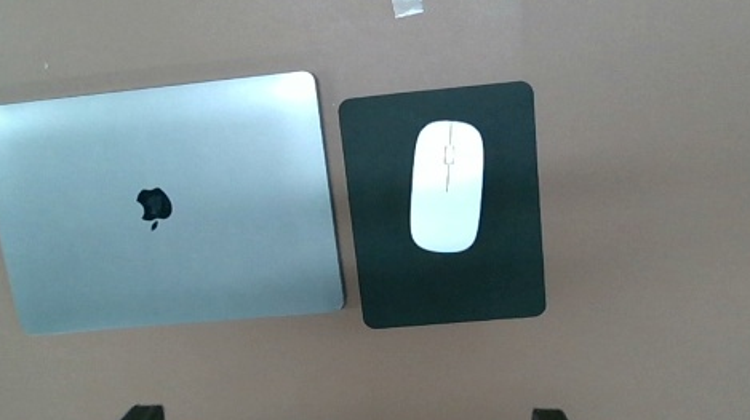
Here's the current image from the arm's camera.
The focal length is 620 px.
Looking from the camera, should the label 'the silver laptop is on the left of the white mouse' be rejected? Format: JSON
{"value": "no"}
Imagine arms parked at each side of the frame. Which arm, left or right, would need to stretch less to reach the silver laptop? Format: JSON
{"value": "left"}
If the camera can't move and both are equally far away, which of the white mouse or the silver laptop would need a more wide-angle setting to fill the picture? Format: JSON
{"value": "the silver laptop"}
